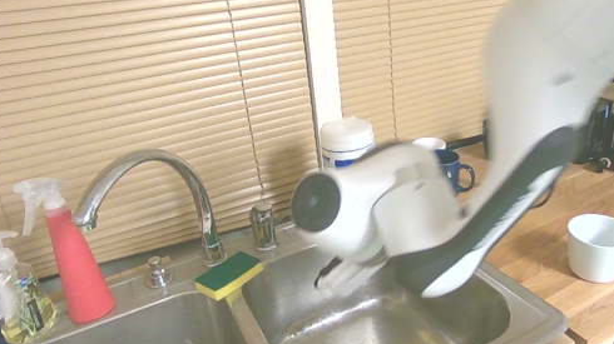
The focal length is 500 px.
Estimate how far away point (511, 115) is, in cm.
42.8
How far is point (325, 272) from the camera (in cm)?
67.9
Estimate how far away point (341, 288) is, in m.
0.71
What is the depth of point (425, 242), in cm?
51.1
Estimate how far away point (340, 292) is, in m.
0.72
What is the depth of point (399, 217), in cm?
53.6
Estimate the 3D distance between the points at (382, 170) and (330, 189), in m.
0.06
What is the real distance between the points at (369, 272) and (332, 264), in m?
0.07
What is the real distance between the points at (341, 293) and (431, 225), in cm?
26.2
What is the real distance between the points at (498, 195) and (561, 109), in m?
0.09
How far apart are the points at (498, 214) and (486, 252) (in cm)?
7.0
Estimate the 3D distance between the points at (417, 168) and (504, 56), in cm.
17.2
